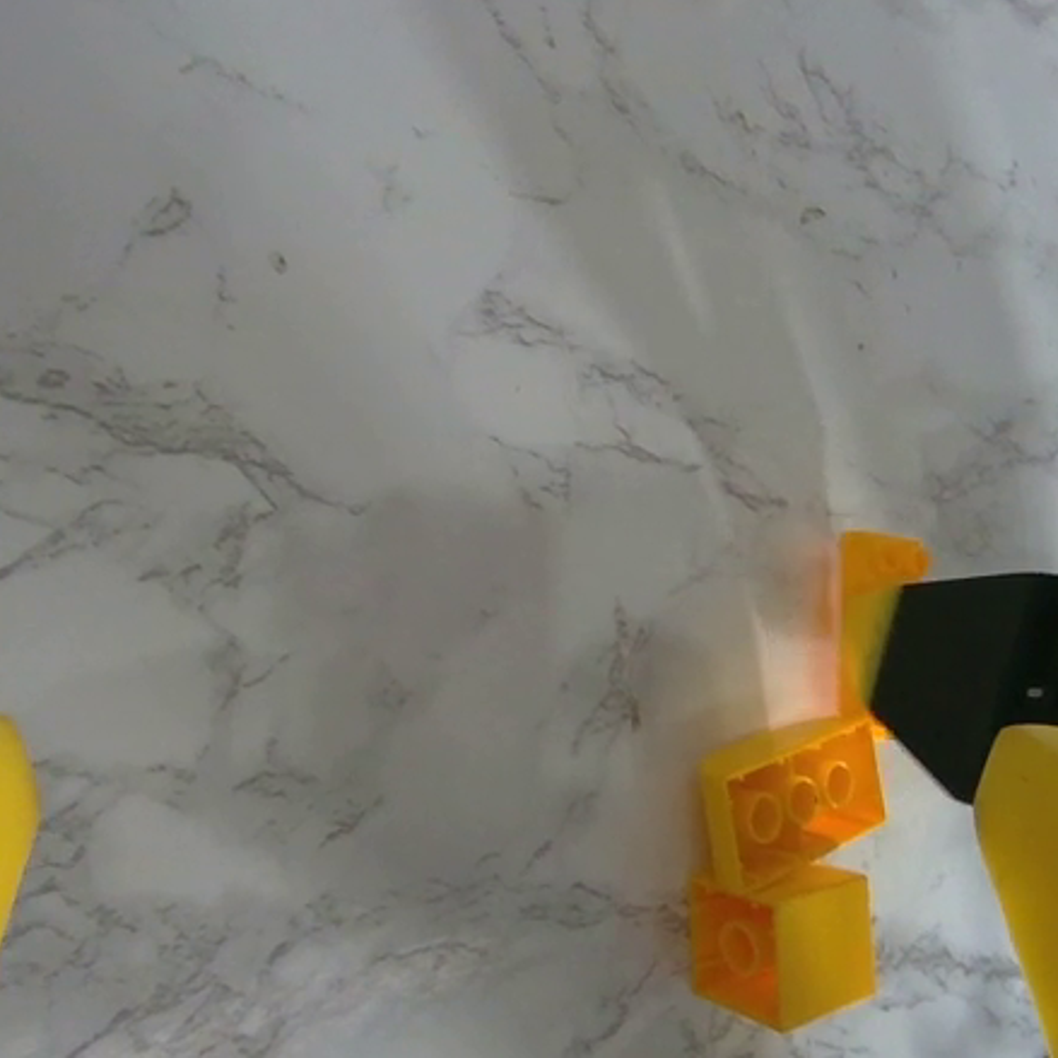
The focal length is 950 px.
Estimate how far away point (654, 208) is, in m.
0.29
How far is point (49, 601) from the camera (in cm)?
18.3
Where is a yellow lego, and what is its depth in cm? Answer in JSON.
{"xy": [784, 950], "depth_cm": 23.6}
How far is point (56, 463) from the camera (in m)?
0.19
